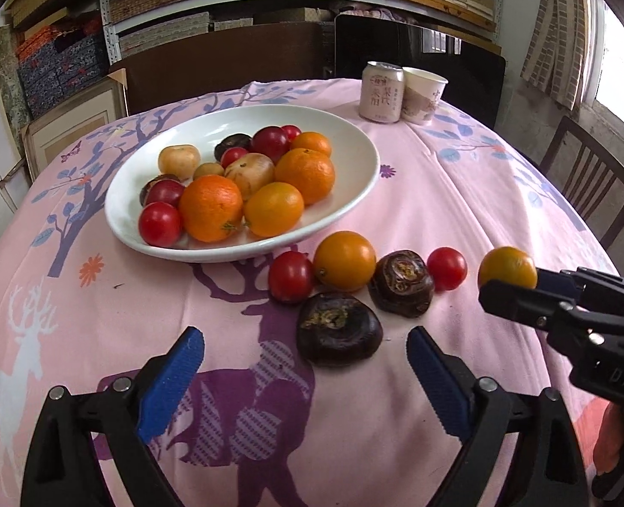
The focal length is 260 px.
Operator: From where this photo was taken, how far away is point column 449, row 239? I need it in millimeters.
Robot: 201
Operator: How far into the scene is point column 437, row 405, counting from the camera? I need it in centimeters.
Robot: 7.5
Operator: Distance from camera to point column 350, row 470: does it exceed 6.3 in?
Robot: Nope
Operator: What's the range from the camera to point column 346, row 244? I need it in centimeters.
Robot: 15.0
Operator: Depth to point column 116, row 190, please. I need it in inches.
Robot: 7.6
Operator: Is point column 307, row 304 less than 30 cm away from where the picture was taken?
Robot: Yep
